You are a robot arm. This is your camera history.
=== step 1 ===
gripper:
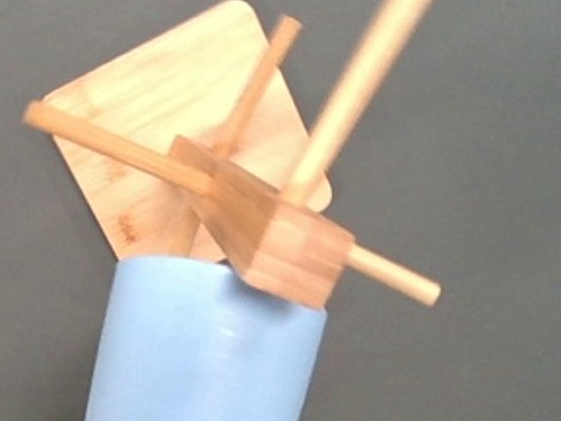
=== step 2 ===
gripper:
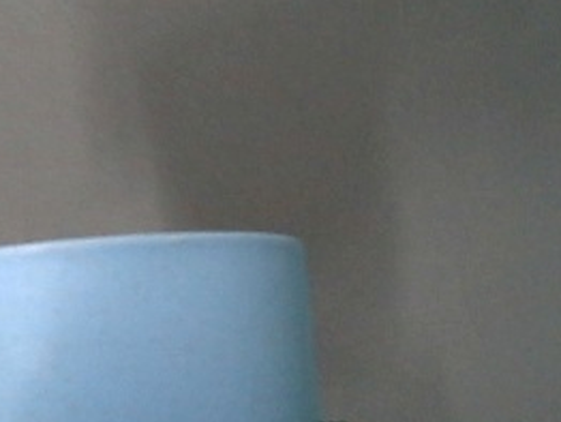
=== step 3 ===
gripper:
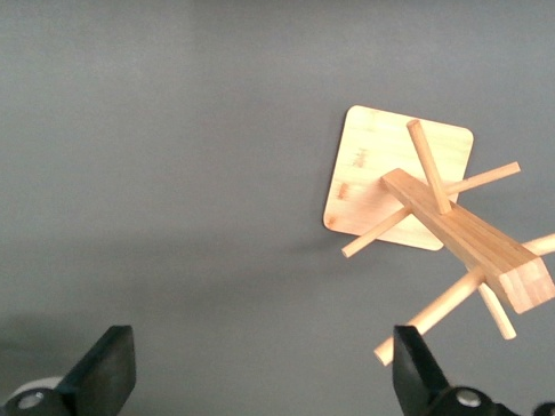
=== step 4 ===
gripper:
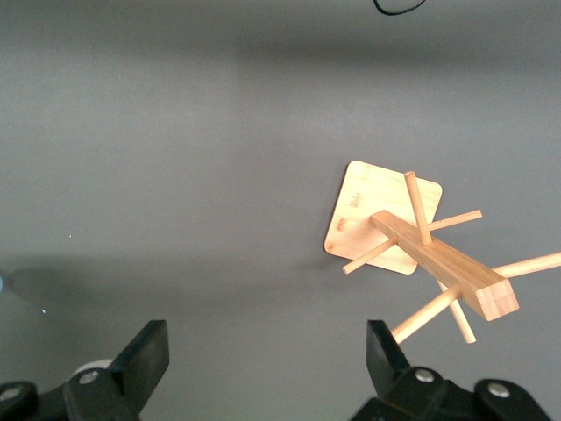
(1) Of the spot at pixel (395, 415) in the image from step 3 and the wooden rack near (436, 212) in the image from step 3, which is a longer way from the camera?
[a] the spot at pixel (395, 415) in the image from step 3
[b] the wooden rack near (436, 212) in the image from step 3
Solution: [a] the spot at pixel (395, 415) in the image from step 3
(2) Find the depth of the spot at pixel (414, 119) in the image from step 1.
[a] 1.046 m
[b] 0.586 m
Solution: [b] 0.586 m
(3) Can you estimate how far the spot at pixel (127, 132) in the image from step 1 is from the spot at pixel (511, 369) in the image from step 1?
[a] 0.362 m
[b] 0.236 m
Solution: [a] 0.362 m
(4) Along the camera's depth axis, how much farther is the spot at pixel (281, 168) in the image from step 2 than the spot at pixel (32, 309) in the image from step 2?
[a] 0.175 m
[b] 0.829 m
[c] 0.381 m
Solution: [a] 0.175 m
